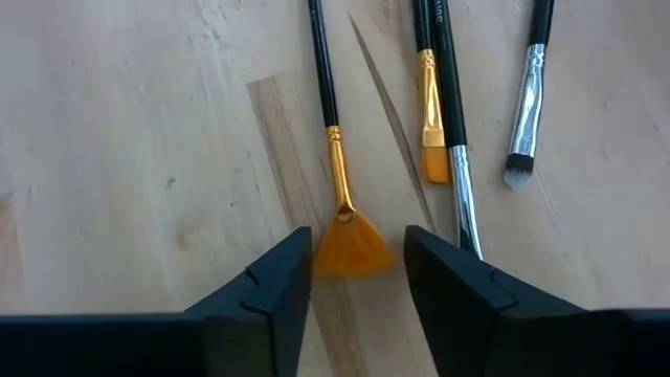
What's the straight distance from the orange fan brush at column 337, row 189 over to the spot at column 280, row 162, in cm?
2.2 cm

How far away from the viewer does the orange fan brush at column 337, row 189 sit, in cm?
11.1 cm

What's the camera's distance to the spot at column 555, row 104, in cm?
11.9 cm

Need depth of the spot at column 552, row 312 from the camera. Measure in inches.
2.2 in

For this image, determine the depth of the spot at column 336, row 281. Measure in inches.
4.3 in

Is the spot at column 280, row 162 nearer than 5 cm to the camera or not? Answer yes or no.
no

